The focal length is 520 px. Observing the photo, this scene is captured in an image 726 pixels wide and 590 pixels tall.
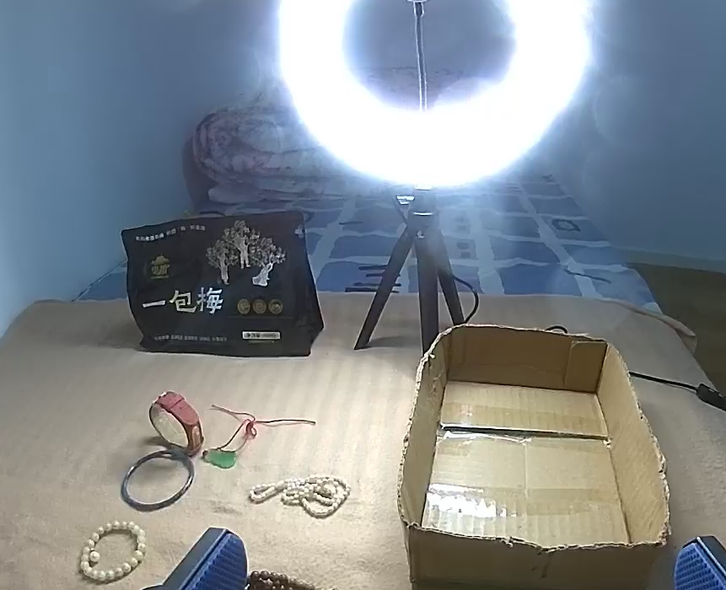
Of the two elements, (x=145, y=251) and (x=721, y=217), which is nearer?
(x=145, y=251)

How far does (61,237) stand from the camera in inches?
33.00

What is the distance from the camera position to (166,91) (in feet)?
3.769

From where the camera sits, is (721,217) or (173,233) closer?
(173,233)

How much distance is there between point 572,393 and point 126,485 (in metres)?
0.437

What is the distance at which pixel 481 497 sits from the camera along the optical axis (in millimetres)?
364

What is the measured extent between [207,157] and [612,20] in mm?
1339

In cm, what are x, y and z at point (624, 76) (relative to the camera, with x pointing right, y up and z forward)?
(84.1, 79.0, 150.6)

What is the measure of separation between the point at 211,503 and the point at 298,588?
0.385ft

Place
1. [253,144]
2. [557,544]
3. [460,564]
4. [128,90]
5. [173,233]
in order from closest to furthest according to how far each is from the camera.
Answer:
[460,564], [557,544], [173,233], [128,90], [253,144]

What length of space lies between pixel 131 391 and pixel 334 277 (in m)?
0.383

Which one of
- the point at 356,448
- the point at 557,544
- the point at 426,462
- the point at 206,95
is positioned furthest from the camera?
the point at 206,95

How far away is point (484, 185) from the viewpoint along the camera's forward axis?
4.605ft

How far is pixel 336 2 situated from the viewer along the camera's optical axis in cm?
43.2

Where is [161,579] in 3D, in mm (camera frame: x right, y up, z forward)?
(-156, -195, 315)

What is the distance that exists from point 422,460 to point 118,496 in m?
0.269

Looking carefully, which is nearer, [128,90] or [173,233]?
[173,233]

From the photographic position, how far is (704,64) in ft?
4.626

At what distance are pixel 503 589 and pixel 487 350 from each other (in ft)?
0.820

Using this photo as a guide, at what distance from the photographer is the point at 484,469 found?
0.394 meters

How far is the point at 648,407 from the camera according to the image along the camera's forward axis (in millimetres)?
459

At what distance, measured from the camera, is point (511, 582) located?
0.277 metres

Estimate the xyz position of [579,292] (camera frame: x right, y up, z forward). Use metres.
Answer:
(0.325, 0.011, 0.737)
